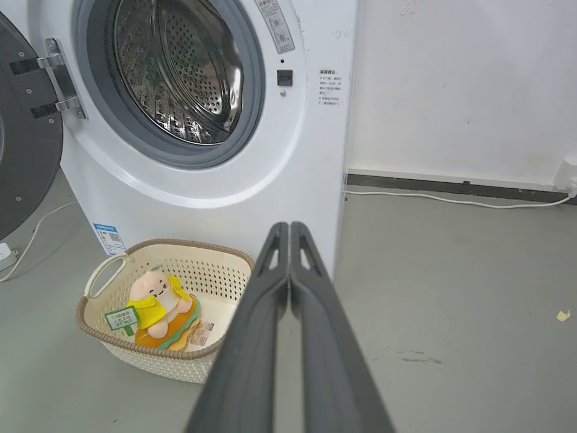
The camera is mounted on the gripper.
**Question:** Of point <5, 132> and point <519, 265>, which lies nearer to the camera?
**Answer:** point <5, 132>

**Question:** 53 centimetres: is point <474, 115> farther than that from the camera?
**Answer:** Yes.

**Question:** Order point <5, 55> and point <176, 385> by distance to the camera: which is closest?
**Answer:** point <5, 55>

